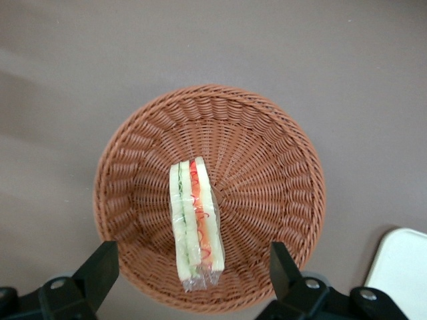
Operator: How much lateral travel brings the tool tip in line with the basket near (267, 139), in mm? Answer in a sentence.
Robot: Measured sideways from the fingers, the position of the basket near (267, 139) is 87mm to the right.
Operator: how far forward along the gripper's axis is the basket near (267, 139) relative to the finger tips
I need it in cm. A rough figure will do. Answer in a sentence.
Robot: Only counting the approach direction, the basket near (267, 139) is forward of the fingertip plane by 21cm.
